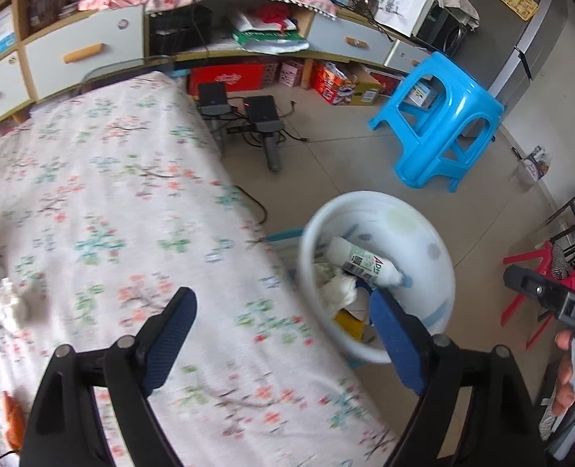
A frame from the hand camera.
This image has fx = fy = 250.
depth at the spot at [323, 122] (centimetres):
85.0
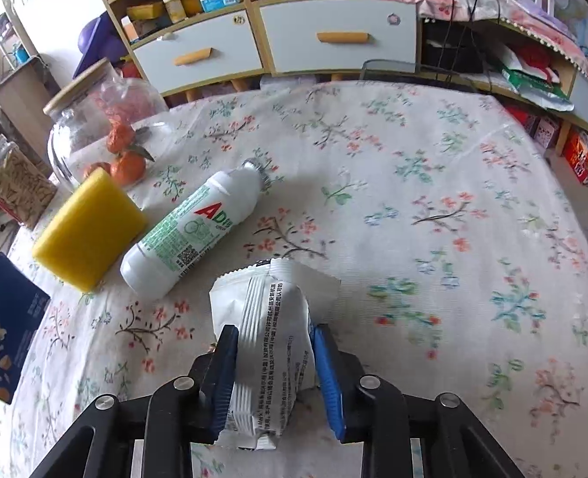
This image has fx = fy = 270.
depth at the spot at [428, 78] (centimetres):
54.9
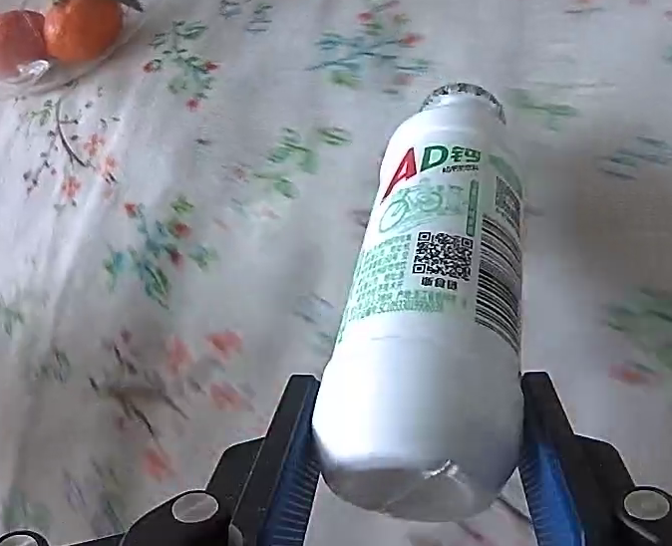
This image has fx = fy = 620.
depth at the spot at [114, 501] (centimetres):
18.1
